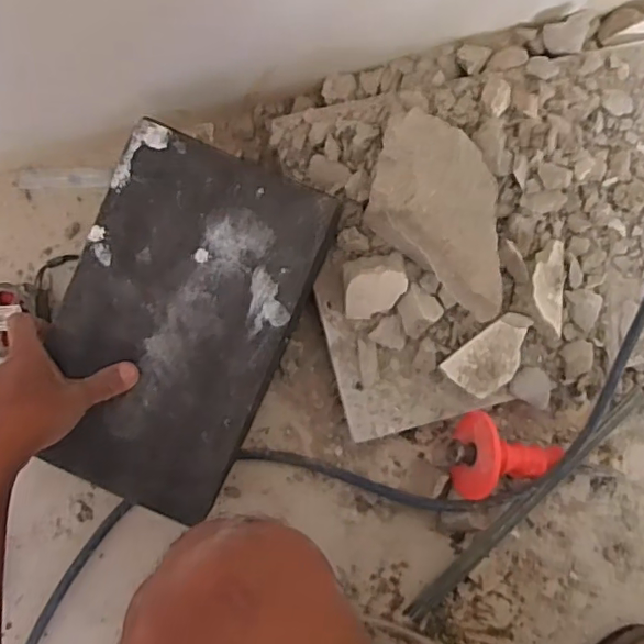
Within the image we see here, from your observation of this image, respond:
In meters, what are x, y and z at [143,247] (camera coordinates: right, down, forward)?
(-0.145, -0.060, 0.502)

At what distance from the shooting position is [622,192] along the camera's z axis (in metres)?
0.572

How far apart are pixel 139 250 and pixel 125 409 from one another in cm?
13.0

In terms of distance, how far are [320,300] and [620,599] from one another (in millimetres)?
415

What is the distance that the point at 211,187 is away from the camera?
0.496m

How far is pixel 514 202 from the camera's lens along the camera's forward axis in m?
0.560

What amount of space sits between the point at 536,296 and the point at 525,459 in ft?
0.480

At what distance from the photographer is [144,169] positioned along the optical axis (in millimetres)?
502

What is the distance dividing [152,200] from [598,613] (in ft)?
1.852

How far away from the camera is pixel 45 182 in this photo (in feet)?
1.888

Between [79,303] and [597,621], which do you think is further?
[597,621]

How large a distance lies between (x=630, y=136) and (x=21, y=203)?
0.570m

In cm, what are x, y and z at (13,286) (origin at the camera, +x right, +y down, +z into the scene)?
(-27.2, -3.1, 54.5)

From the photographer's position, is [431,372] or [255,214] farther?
[431,372]

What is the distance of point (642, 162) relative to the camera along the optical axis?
58.5 centimetres

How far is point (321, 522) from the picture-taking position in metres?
0.577

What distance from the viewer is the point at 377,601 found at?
573 millimetres

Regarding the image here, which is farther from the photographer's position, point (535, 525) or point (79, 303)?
point (535, 525)

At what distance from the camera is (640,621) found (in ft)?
1.950

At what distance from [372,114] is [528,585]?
0.460 metres

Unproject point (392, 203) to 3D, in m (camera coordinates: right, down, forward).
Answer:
(0.056, -0.093, 0.491)
